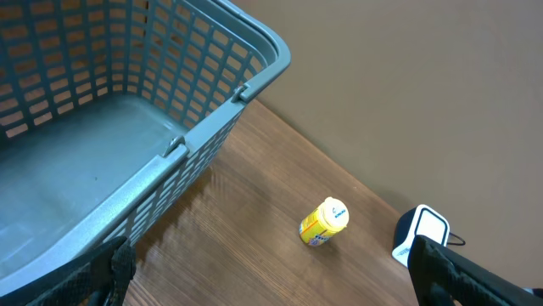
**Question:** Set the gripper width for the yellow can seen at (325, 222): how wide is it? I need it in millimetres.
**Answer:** Around 53 millimetres, I'd say.

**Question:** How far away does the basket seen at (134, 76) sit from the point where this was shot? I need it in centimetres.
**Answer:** The camera is 50.7 centimetres from the basket seen at (134, 76).

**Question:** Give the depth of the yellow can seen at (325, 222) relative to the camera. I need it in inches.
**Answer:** Depth: 18.6 inches.

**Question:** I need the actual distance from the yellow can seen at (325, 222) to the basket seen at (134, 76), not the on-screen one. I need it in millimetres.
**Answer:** About 436 millimetres.

